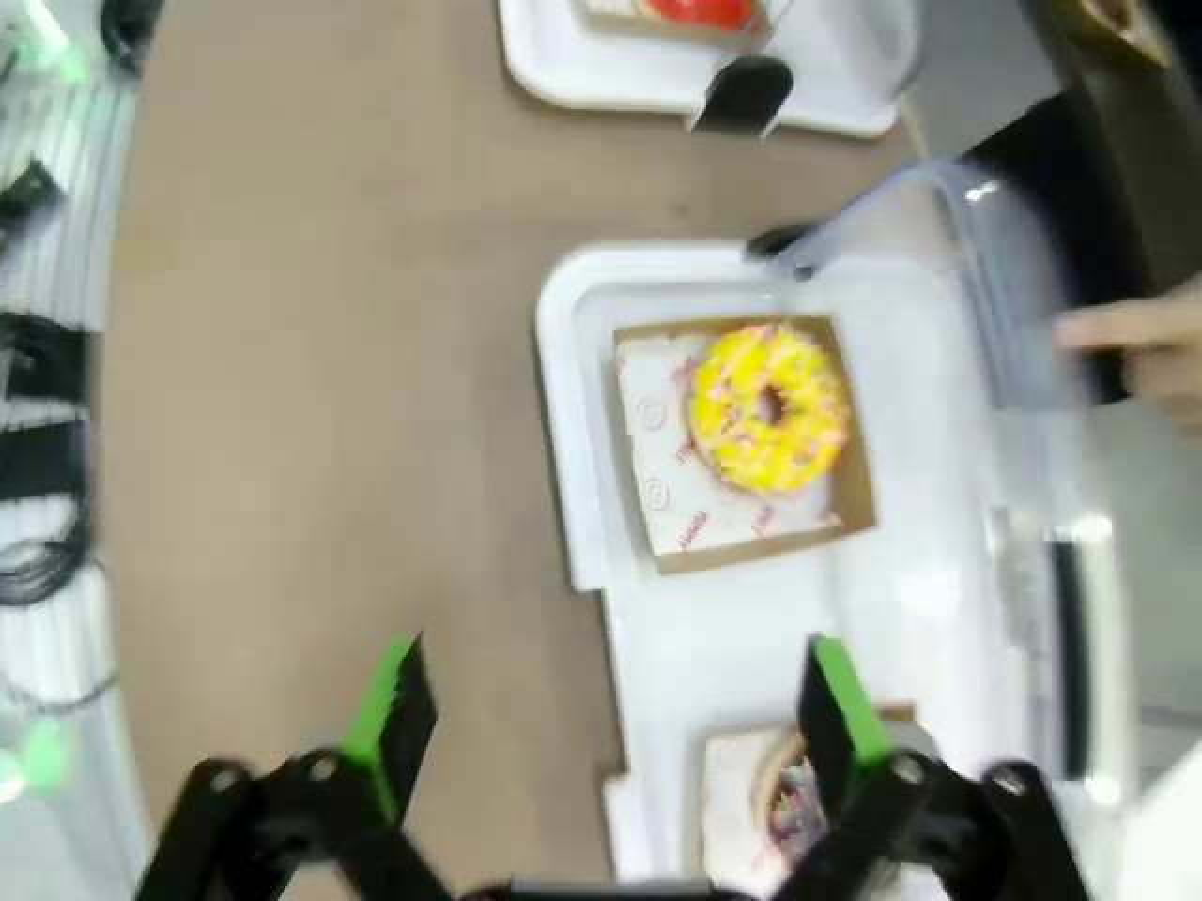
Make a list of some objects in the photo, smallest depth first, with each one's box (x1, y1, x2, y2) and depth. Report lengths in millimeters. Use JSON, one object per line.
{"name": "cardboard box", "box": [684, 702, 917, 901], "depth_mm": 341}
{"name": "yellow frosted donut", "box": [689, 325, 849, 494], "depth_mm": 366}
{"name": "cardboard box", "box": [614, 317, 875, 574], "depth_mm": 371}
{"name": "white plastic tray", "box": [537, 242, 1056, 880], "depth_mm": 407}
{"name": "white plastic tray", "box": [498, 0, 920, 137], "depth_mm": 463}

